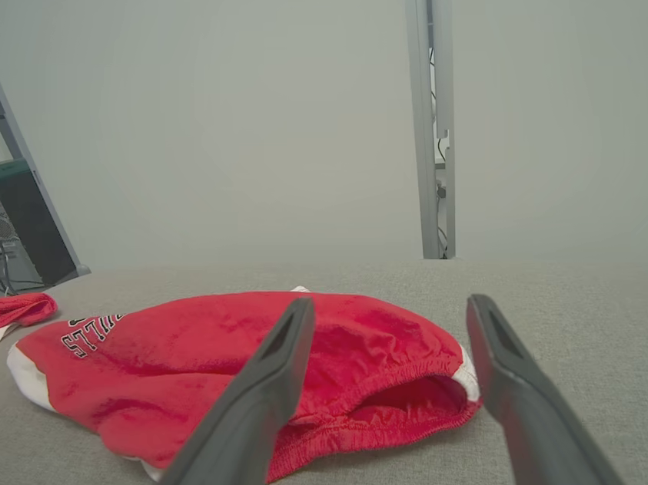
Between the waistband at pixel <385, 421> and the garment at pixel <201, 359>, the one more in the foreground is the waistband.
